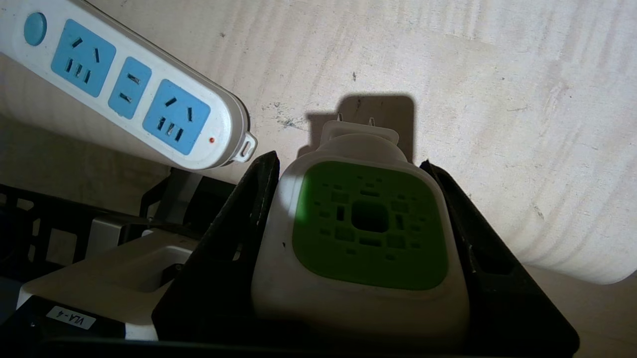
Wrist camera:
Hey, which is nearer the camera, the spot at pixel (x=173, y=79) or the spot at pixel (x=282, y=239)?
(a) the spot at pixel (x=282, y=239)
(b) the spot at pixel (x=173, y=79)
a
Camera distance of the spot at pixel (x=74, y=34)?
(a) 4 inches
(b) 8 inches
b
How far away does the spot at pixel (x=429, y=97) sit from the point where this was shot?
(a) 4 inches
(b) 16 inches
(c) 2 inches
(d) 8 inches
d
